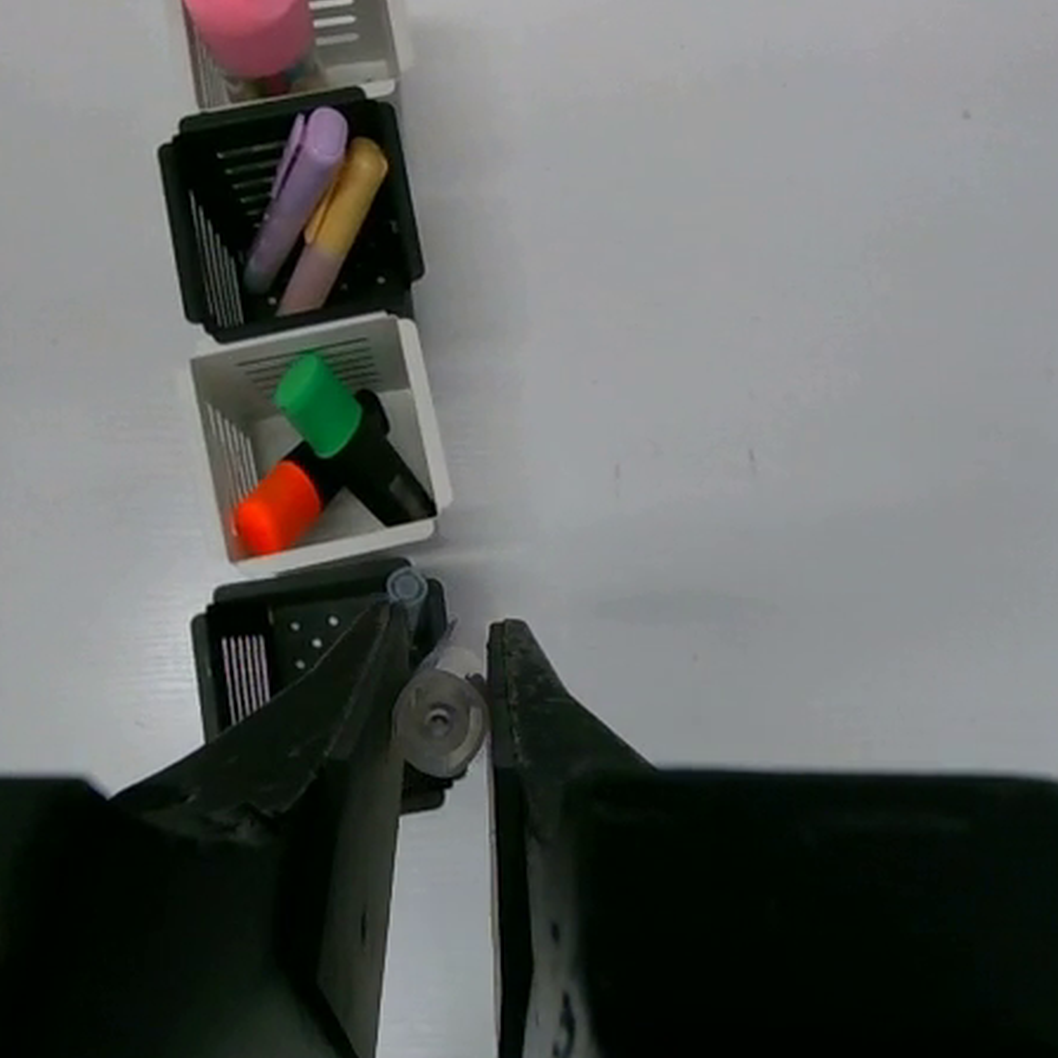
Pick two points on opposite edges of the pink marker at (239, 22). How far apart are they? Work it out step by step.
Real size ≈ 4.3 cm
Endpoints: (190, 22), (312, 22)
Apparent size = 312 - 190 = 122 px
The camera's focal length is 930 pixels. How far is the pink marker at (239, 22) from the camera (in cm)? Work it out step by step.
Distance from the camera = focal length · real size / apparent size = 930 · 4.3 / 122 = 32.8 cm
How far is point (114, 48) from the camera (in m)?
0.443
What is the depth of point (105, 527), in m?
0.422
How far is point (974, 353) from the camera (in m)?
0.443
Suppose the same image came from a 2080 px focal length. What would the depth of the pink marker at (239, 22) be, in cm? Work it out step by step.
Distance from the camera = focal length · real size / apparent size = 2080 · 4.3 / 122 = 73.3 cm
